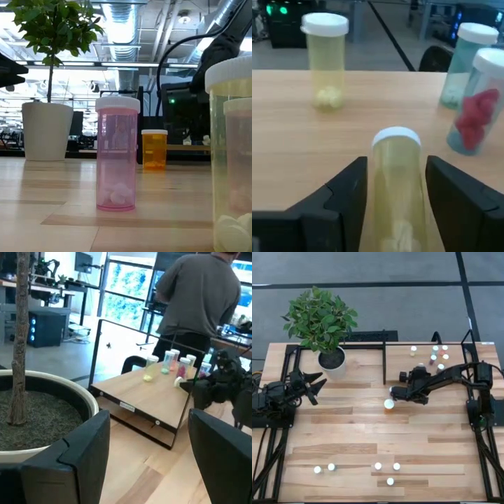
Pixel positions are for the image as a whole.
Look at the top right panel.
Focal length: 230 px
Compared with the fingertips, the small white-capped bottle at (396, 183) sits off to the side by 0.2 centimeters left.
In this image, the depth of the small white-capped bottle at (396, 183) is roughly 9.5 centimeters.
